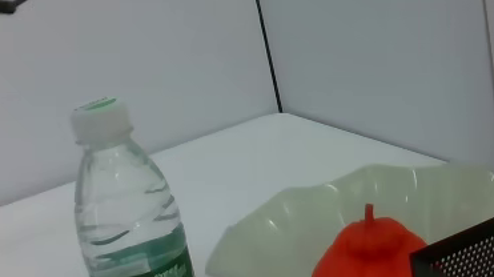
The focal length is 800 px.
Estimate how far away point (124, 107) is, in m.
0.457
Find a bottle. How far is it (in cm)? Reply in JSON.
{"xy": [125, 209], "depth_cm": 45.6}
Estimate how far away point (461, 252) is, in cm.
37.4
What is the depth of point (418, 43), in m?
0.731
